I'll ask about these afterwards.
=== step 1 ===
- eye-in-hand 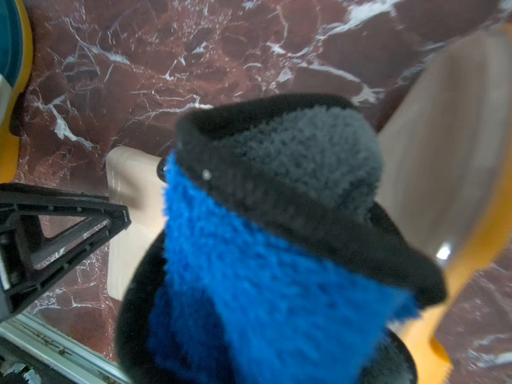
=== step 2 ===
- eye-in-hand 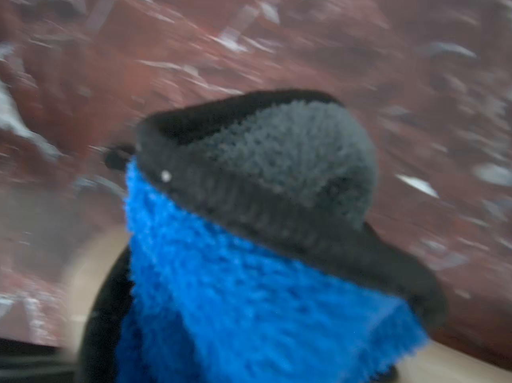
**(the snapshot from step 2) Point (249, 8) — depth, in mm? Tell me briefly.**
Maybe 136 mm.

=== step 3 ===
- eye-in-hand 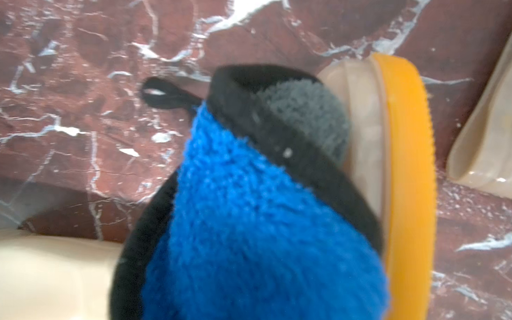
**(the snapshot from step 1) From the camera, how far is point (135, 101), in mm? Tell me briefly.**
Somewhere near 233 mm.

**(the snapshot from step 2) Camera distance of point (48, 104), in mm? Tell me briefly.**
About 156 mm from the camera.

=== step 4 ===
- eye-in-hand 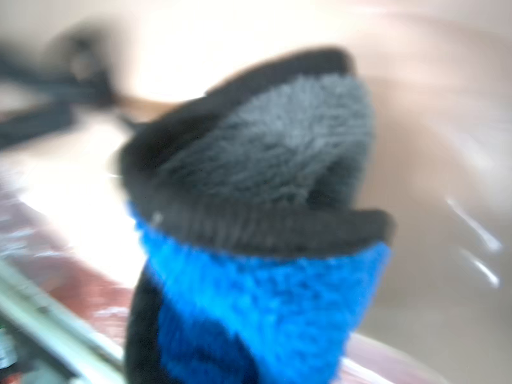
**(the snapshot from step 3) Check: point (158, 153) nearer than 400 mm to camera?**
Yes.

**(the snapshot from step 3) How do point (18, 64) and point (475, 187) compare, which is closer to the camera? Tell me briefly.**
Point (475, 187).

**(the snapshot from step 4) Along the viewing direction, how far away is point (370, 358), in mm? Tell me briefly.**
I'd say 115 mm.

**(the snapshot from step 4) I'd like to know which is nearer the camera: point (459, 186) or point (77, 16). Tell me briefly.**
Should be point (459, 186).

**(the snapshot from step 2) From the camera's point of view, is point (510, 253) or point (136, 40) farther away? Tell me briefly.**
Point (136, 40) is deeper.

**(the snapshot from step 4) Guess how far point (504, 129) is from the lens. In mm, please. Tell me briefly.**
Roughly 83 mm.

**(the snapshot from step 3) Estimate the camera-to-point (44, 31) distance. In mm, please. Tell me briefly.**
About 161 mm.

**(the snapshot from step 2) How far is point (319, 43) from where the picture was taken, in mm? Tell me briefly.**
Depth: 132 mm.

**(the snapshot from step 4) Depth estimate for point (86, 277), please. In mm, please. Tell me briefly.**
Roughly 183 mm.

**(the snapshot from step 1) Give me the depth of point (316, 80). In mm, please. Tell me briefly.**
That's 201 mm.

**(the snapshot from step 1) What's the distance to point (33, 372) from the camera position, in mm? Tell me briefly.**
Somewhere near 263 mm.

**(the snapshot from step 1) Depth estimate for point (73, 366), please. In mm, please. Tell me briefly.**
270 mm.

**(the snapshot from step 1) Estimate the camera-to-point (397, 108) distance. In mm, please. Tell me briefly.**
That's 191 mm.

